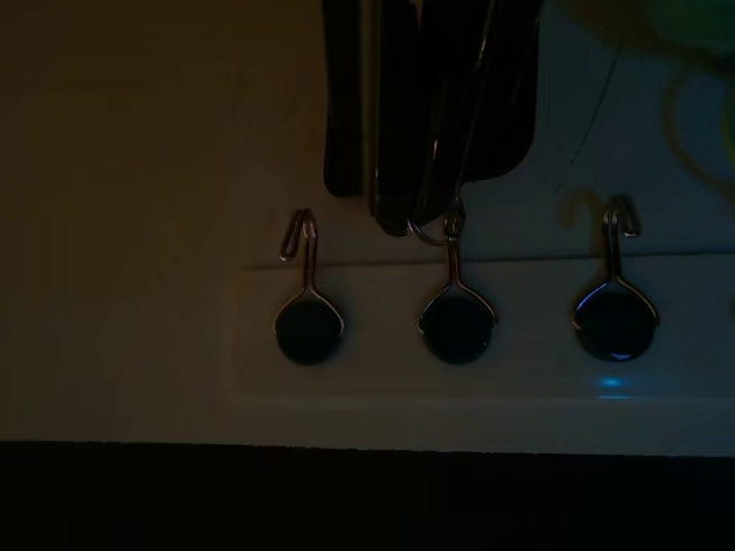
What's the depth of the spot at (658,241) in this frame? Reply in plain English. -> It's 12.6 cm away.
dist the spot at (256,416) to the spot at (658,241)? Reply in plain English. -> Close to 13.0 cm.
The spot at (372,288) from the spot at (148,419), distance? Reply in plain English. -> Close to 8.7 cm.
